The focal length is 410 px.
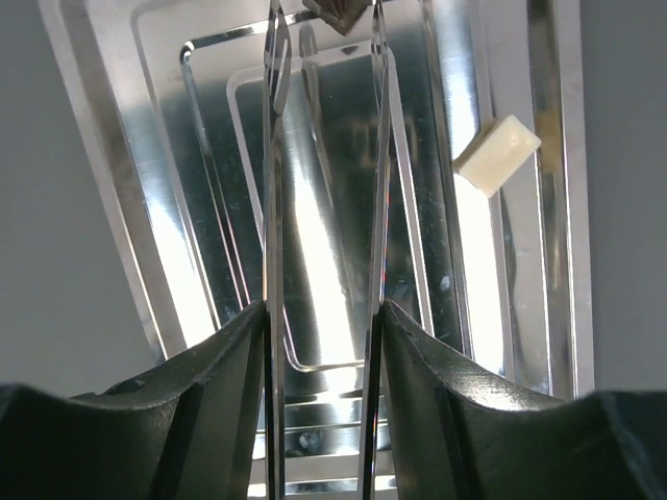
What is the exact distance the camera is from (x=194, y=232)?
0.242m

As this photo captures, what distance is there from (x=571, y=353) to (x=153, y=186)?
0.852 feet

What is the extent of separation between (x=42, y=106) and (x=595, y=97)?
300 millimetres

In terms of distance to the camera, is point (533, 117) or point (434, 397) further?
point (533, 117)

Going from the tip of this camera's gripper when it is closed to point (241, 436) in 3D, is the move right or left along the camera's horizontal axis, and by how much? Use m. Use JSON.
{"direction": "left", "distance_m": 0.019}

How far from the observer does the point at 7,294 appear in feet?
0.883

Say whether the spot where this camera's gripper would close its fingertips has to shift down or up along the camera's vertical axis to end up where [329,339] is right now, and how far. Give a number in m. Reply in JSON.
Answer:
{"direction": "down", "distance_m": 0.032}

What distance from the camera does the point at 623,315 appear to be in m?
0.227

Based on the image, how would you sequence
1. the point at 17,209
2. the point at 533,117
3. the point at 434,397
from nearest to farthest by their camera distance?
the point at 434,397, the point at 533,117, the point at 17,209

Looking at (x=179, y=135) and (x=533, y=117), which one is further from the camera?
(x=179, y=135)

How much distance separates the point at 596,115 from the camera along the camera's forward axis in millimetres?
202

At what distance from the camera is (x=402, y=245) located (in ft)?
0.757

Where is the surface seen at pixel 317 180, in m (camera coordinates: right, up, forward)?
(-0.009, 0.040, 0.227)

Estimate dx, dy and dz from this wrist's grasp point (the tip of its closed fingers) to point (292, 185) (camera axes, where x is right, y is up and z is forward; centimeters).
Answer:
(-1.9, 5.8, 8.0)

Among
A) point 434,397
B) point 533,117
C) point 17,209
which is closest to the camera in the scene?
point 434,397

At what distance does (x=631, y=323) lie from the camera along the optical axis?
228mm

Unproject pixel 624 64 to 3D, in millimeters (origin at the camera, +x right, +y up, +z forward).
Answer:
(141, 92, 196)

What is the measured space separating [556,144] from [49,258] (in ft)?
1.002

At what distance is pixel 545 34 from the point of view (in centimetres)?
19.4

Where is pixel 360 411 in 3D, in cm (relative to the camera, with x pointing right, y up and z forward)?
(1.7, -10.2, 26.2)

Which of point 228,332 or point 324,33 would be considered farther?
point 324,33

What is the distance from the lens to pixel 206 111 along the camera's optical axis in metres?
0.223

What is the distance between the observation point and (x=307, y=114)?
0.716ft

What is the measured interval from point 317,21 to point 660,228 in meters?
0.209

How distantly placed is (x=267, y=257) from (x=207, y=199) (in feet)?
0.158

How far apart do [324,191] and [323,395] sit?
0.130 m

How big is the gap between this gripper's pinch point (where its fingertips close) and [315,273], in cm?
9.3
